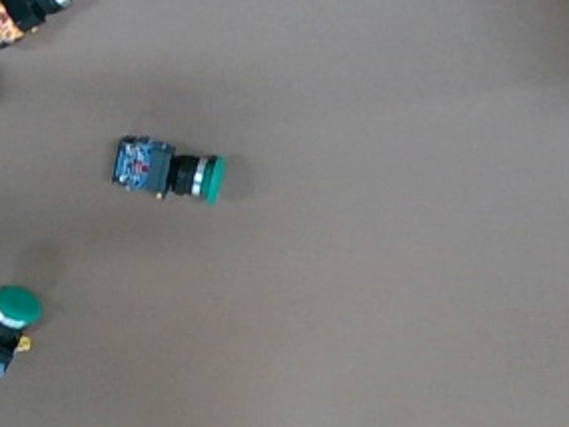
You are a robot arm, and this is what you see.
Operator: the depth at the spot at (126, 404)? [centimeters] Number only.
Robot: 65.2
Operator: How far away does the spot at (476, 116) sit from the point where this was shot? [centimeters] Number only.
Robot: 58.6
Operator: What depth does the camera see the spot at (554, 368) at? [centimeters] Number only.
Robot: 65.4
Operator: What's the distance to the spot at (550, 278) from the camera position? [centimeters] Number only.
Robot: 62.9
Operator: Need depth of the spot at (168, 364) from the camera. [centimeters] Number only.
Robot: 64.2
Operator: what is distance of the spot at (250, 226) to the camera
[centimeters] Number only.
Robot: 60.7
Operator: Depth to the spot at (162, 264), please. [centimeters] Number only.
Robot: 61.4
